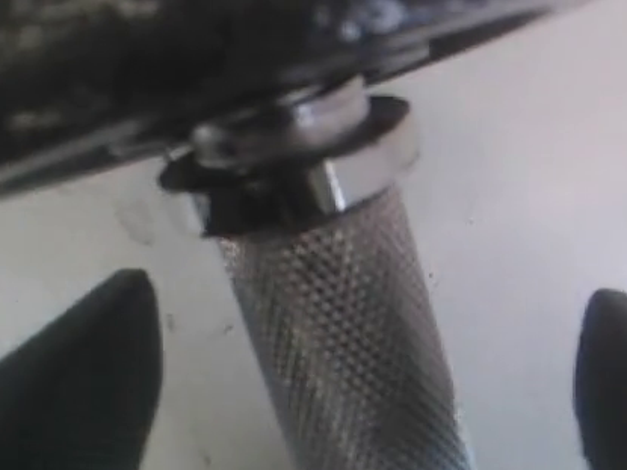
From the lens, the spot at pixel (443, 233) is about 16 cm away.
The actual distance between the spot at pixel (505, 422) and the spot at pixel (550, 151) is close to 6 cm.
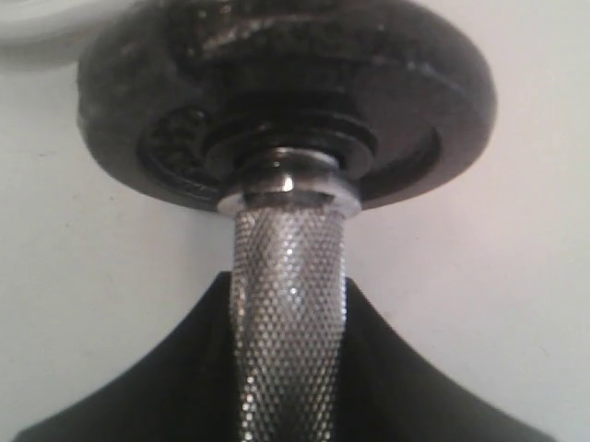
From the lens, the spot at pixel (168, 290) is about 16 cm away.
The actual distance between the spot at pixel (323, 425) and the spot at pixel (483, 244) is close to 15 cm.
